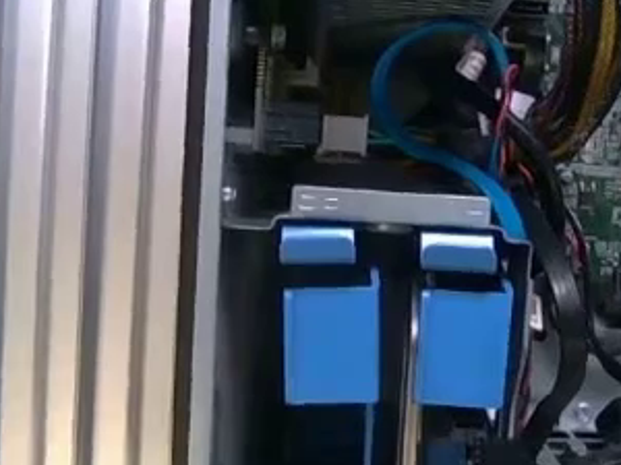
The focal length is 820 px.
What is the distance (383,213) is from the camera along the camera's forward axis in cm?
17.9

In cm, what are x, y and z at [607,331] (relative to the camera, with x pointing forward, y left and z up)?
(31.0, -11.6, -3.9)

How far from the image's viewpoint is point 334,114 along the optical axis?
0.236 m

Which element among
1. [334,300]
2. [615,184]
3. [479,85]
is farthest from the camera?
[615,184]

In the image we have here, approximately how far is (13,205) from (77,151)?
34 millimetres

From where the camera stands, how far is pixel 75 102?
34.0cm

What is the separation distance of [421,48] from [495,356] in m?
0.105

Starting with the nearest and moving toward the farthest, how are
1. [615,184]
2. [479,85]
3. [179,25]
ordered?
[479,85] → [615,184] → [179,25]

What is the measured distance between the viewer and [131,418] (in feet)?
1.134

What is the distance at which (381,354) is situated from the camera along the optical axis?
0.613 feet

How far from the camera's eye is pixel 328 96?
239 mm

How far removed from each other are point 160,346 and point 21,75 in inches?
4.81

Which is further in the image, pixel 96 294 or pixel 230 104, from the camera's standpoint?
pixel 96 294

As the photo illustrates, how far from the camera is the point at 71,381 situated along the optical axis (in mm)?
346

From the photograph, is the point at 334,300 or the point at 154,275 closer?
the point at 334,300

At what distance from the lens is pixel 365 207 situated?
0.589 feet

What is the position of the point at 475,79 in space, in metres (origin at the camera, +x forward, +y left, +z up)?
(0.240, -0.049, 0.046)

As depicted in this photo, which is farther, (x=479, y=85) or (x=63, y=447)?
(x=63, y=447)

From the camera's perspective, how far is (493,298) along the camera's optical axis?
0.178 metres

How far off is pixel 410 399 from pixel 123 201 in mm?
190

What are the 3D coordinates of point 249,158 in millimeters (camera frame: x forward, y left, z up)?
(197, 14, 18)

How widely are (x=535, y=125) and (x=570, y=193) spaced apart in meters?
0.066
